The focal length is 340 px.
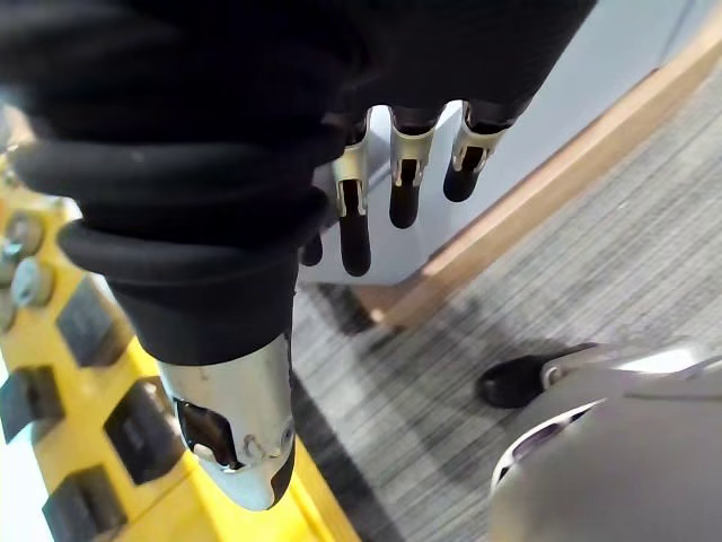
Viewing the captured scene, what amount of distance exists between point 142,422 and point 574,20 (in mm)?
590

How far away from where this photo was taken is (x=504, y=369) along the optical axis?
0.555 m

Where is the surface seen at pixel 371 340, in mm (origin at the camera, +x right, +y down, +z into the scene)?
(37, 112, 656)

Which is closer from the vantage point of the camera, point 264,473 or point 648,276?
point 264,473

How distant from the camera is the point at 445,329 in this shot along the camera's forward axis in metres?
0.610

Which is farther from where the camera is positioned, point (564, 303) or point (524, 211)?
point (564, 303)

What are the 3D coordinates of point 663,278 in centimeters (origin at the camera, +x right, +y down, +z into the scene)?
(46.3, -0.5, 50.6)

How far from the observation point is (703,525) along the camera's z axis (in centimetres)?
9.8

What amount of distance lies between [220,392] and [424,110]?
97 mm

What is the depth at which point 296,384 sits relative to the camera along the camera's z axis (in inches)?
27.67

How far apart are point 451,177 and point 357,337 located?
0.545 metres

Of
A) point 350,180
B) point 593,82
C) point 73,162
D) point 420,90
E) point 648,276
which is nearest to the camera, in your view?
point 73,162

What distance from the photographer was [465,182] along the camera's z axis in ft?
0.477

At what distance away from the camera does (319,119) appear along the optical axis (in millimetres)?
53

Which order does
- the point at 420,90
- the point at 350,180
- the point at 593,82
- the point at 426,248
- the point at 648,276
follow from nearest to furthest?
the point at 420,90 → the point at 350,180 → the point at 593,82 → the point at 426,248 → the point at 648,276

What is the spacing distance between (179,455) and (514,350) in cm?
53.2

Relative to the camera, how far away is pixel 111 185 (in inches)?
1.71

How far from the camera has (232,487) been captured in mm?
79

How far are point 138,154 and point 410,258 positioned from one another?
1.219 ft

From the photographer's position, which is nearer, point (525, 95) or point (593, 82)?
point (525, 95)

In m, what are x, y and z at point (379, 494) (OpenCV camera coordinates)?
(0.049, 0.381, 0.612)

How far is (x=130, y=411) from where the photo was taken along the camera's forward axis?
0.483 m

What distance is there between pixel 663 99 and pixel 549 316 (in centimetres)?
32.6
